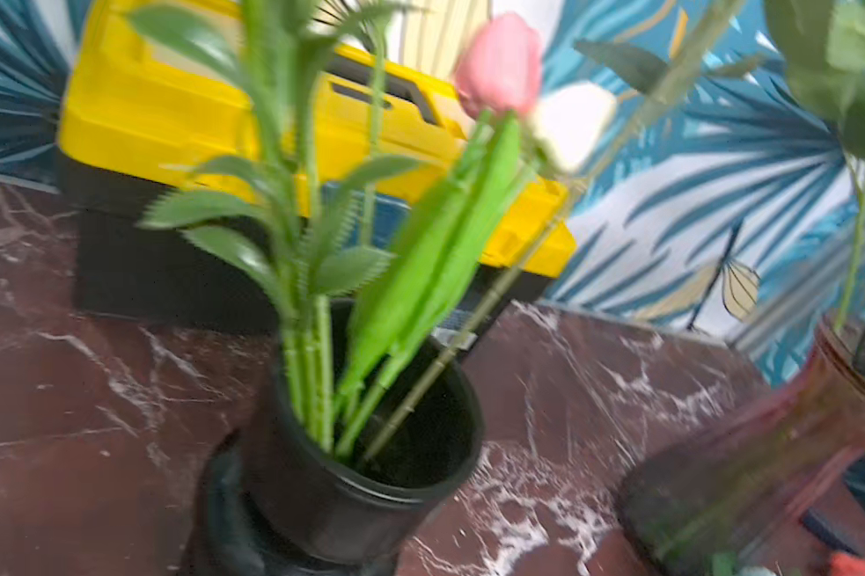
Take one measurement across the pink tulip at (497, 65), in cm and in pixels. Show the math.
True size ≈ 3.6 cm
Opposite edges: (457, 65), (540, 65)
Apparent size = 540 - 457 = 83 px
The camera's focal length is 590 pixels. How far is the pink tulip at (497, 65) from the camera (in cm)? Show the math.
Distance from the camera = focal length · true size / apparent size = 590 · 3.6 / 83 = 25.6 cm
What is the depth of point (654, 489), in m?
0.483
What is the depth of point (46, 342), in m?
0.396
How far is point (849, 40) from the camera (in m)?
0.335
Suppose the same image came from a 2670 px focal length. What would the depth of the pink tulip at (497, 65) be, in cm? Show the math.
Distance from the camera = focal length · true size / apparent size = 2670 · 3.6 / 83 = 115.8 cm
